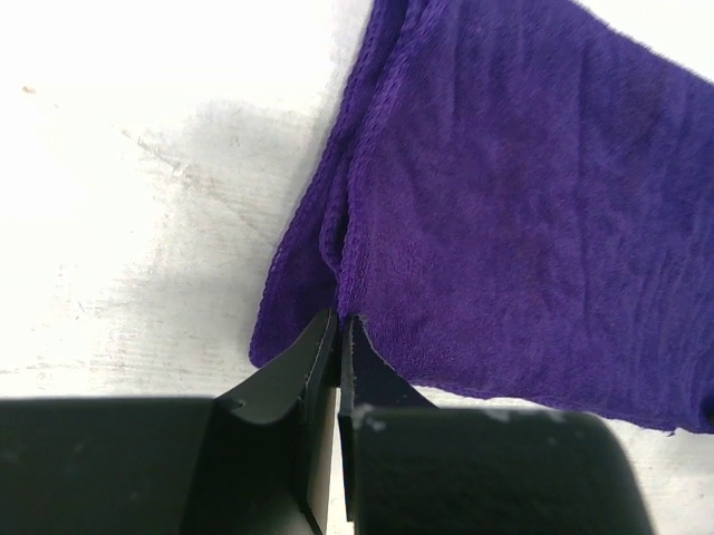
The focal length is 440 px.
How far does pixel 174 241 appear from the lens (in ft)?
0.509

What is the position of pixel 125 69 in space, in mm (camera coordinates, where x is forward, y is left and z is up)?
(134, 71, 63)

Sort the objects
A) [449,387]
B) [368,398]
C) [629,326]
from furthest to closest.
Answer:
[629,326], [449,387], [368,398]

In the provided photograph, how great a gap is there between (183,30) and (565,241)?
171mm

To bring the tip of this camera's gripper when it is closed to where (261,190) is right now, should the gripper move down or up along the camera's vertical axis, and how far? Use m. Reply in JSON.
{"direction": "up", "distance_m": 0.047}

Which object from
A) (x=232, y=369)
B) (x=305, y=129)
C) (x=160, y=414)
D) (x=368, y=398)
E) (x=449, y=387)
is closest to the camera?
(x=160, y=414)

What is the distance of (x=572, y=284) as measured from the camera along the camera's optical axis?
204 mm

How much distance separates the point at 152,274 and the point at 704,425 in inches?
13.00

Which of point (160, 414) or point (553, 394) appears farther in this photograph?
point (553, 394)

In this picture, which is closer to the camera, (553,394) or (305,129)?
(305,129)

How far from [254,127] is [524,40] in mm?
104

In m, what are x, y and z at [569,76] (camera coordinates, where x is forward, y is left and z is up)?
(0.170, -0.084, 0.077)

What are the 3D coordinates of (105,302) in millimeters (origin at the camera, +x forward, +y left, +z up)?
(155, 89, -11)

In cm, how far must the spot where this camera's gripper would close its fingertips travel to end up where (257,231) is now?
4.7

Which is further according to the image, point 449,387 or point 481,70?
point 449,387

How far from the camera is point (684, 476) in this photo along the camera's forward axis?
31.2 centimetres

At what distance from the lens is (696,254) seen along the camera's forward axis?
8.74 inches

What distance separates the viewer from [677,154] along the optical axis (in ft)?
0.647

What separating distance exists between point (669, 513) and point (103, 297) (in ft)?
1.320

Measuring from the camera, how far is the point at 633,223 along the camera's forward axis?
0.669 ft

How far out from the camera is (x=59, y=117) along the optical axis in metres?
0.133

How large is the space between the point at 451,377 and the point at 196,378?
4.26 inches

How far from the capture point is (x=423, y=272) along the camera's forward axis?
0.177 m

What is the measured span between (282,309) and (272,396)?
92 mm

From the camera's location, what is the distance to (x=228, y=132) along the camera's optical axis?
5.86 inches

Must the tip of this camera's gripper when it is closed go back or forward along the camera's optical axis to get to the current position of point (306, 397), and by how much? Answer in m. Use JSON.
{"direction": "back", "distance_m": 0.071}

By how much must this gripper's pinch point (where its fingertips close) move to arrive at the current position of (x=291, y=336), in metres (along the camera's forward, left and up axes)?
(0.023, 0.020, -0.008)
